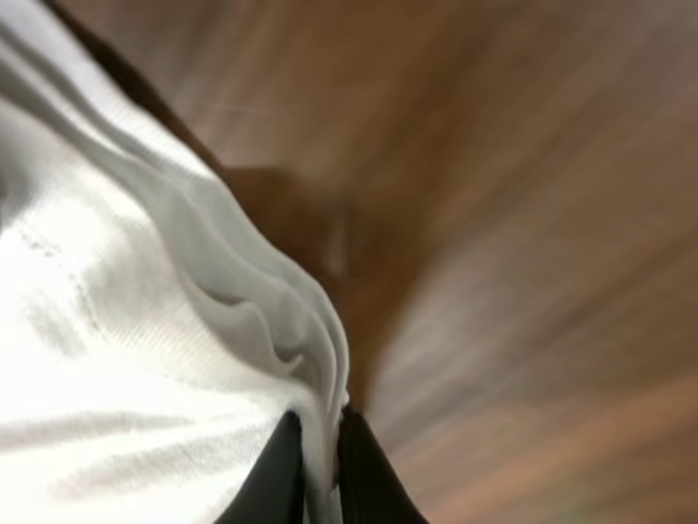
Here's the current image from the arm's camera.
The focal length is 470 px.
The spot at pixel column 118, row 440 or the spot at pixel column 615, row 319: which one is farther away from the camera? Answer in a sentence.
Between the spot at pixel column 118, row 440 and the spot at pixel column 615, row 319, the greater distance from the camera belongs to the spot at pixel column 118, row 440.

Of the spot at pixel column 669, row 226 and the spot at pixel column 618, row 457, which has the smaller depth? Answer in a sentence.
Depth-wise, of the spot at pixel column 669, row 226 and the spot at pixel column 618, row 457, the nearer is the spot at pixel column 669, row 226.

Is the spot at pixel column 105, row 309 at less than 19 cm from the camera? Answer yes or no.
Yes

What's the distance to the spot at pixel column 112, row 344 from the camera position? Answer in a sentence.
From the viewpoint of this photo, the spot at pixel column 112, row 344 is 8.4 cm away.

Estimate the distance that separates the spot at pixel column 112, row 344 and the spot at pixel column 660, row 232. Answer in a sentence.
The vector from the spot at pixel column 112, row 344 to the spot at pixel column 660, row 232 has a length of 9.1 cm.

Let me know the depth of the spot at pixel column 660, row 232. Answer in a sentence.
The distance between the camera and the spot at pixel column 660, row 232 comes out to 6.9 cm.

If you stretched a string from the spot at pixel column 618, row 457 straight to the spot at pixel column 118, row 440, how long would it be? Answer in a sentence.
The spot at pixel column 618, row 457 and the spot at pixel column 118, row 440 sit about 11.0 cm from each other.

